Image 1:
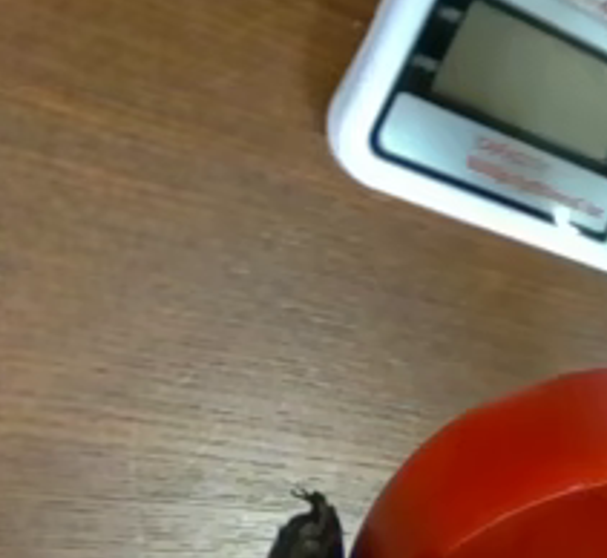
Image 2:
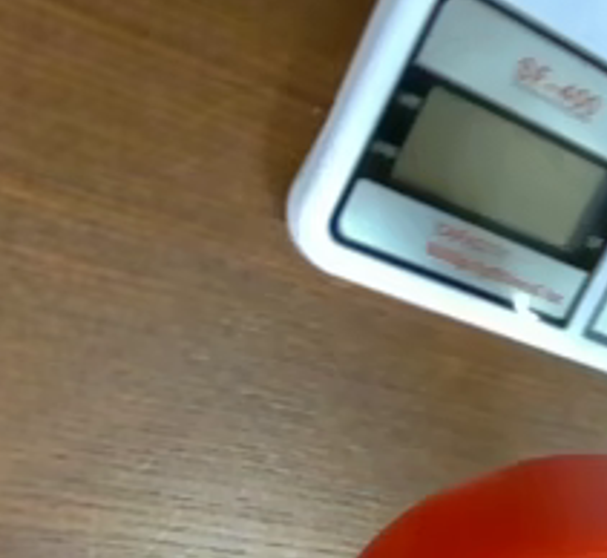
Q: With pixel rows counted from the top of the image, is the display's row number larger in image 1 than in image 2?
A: No.
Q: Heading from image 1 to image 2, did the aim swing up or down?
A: Up.
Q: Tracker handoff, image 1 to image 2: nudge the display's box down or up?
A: Down.
